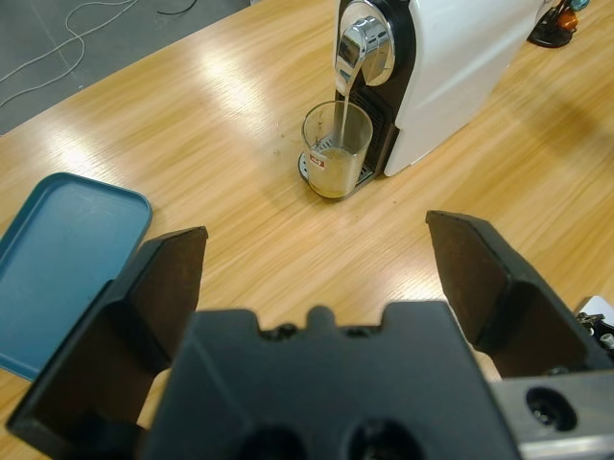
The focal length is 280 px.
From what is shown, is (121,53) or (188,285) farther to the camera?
(121,53)

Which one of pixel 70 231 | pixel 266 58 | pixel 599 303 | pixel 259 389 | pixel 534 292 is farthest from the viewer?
pixel 266 58

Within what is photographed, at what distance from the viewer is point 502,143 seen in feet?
1.362

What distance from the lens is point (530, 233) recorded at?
369mm

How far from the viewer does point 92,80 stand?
1.424m

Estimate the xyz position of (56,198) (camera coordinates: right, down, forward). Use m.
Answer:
(-0.346, -0.067, 0.378)

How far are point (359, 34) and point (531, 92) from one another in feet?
1.291

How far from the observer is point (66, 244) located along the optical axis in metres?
0.358

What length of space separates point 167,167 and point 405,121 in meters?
0.317

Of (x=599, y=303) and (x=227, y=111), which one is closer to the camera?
(x=599, y=303)

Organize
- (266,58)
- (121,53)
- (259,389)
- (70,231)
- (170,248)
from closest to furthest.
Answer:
(259,389) → (170,248) → (70,231) → (266,58) → (121,53)

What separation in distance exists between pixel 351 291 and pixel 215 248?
179 mm

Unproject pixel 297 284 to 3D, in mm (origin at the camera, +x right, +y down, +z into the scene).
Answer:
(-19, 44, 347)

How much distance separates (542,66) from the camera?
18.38 inches

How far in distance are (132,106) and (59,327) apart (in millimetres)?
325

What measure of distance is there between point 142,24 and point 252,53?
1.655m

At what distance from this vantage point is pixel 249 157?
40.4cm

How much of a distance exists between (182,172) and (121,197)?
0.280 feet

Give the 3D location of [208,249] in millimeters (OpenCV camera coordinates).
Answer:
(-133, 1, 361)

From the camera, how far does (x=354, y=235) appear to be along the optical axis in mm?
368

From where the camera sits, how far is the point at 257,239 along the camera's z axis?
366mm

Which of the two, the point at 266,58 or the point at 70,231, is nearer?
the point at 70,231

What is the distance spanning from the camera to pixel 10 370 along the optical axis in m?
0.306
